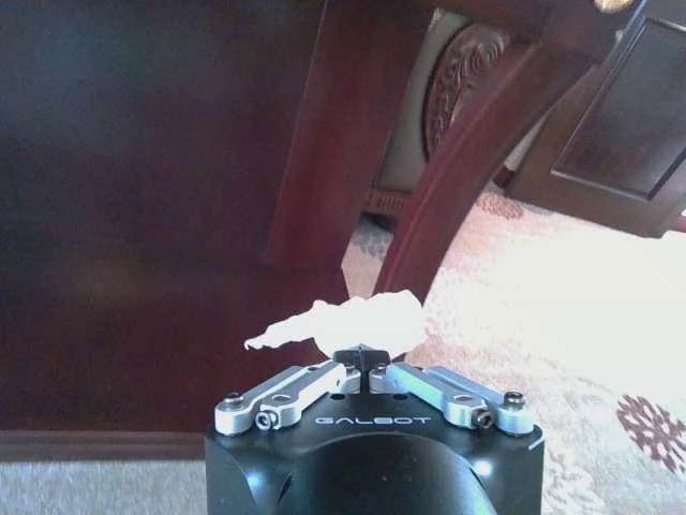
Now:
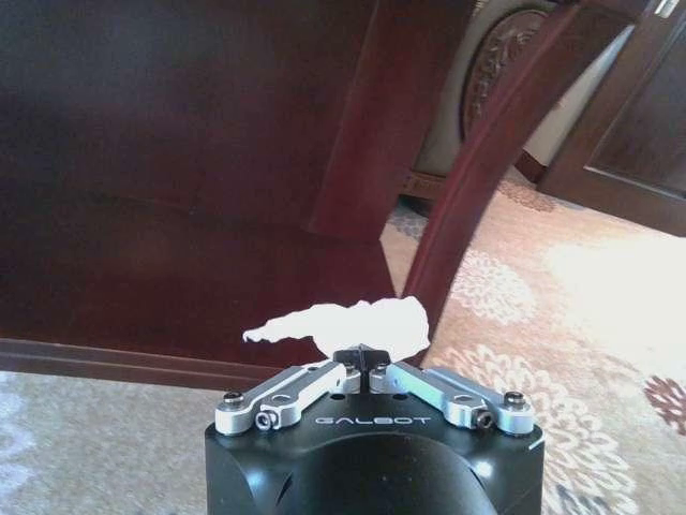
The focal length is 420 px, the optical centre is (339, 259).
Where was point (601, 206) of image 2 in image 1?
[569, 210]
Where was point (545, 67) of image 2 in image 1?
[501, 109]
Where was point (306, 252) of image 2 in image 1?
[259, 288]
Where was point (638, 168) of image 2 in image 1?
[603, 172]
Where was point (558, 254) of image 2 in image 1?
[528, 266]
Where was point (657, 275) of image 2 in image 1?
[625, 281]
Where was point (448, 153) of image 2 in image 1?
[411, 169]
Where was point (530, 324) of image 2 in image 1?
[500, 348]
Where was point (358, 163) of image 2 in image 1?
[312, 190]
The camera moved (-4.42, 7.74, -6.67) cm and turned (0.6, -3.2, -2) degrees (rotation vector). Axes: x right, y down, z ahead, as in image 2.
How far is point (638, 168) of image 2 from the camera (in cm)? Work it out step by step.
Match in image 1: (603, 172)
Lens distortion: small
With the camera's turn undone = (603, 172) rotated by (-0.6, 3.2, 2) degrees = (639, 183)
Parallax in y = 183 − 168 = 15 px
Pixels from centre = 183 − 259 = -76 px
Depth = (focal length × move down − pixels from centre × move ahead) / parallax = (420 × 7.74 − (-76) × (-6.67)) / 15 = (3250.8 − 506.92) / 15 = 2743.88 / 15 = 182.9 cm
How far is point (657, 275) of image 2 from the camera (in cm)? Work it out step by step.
Match in image 1: (625, 281)
Lens distortion: small
With the camera's turn undone = (625, 281) rotated by (-0.6, 3.2, 2) degrees = (660, 297)
Parallax in y = 297 − 275 = 22 px
Pixels from centre = 297 − 259 = 38 px
Depth = (focal length × move down − pixels from centre × move ahead) / parallax = (420 × 7.74 − 38 × (-6.67)) / 22 = (3250.8 − (-253.46)) / 22 = 3504.26 / 22 = 159.3 cm
